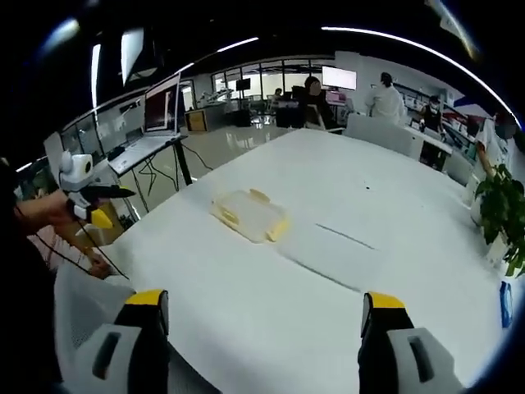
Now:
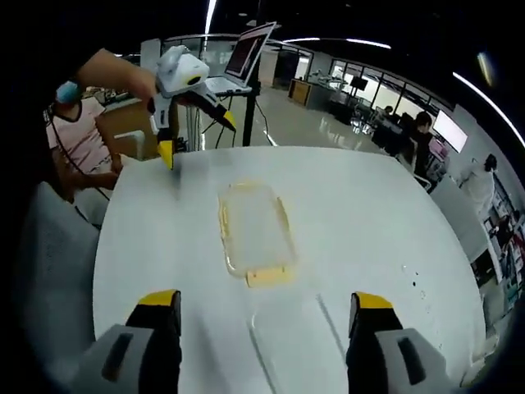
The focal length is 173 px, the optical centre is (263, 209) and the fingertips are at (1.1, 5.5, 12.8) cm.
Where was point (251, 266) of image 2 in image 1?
[264, 229]
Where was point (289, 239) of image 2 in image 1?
[272, 205]
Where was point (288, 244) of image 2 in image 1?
[274, 209]
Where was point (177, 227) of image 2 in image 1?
[199, 245]
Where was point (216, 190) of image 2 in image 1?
[205, 211]
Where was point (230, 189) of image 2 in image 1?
[215, 203]
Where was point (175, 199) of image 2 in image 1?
[181, 232]
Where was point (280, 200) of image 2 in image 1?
[254, 189]
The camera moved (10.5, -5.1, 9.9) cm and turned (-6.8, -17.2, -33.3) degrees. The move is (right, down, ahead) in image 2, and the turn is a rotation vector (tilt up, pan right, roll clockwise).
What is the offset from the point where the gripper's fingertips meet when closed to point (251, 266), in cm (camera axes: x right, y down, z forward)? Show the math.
Match in image 1: (264, 229)
Lens distortion: small
Without the rotation = (264, 229) rotated by (6.8, 17.2, 33.3) degrees = (309, 222)
Shift in x = 309 - 251 = 58 px
Pixels from centre = 309 - 263 = 46 px
Depth = (focal length × move right - pixels from centre × move ahead) / shift = (173 × 10.5 - 46 × 9.9) / 58 = (1816.5 - 455.4) / 58 = 1361.1 / 58 = 23.5 cm
Right of the camera ≈ -1.7 cm
Down from the camera ≈ 8.0 cm
From the fingertips = (right, down, depth) - fingertips = (-1.7, 8.0, 23.5) - (1.1, 5.5, 12.8) = (-2.8, 2.5, 10.7) cm
Is that point where the fingertips would close? no
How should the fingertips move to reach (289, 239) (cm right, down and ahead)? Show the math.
Match in image 1: (272, 205)
Lens distortion: small
Without the rotation = (272, 205) rotated by (6.8, 17.2, 33.3) degrees = (331, 206)
Shift in x = 331 - 289 = 42 px
Pixels from centre = 331 - 263 = 68 px
Depth = (focal length × move right - pixels from centre × move ahead) / shift = (173 × 10.5 - 68 × 9.9) / 42 = (1816.5 - 673.2) / 42 = 1143.3 / 42 = 27.2 cm
Right of the camera = (x - centre x) × depth / focal length = (289 - 263) × 27.2 / 173 = 4.1 cm
Down from the camera = (y - centre y) × depth / focal length = (239 - 209) × 27.2 / 173 = 4.7 cm
From the fingertips = (right, down, depth) - fingertips = (4.1, 4.7, 27.2) - (1.1, 5.5, 12.8) = (3.0, -0.8, 14.4) cm
Is that point where the fingertips would close? no
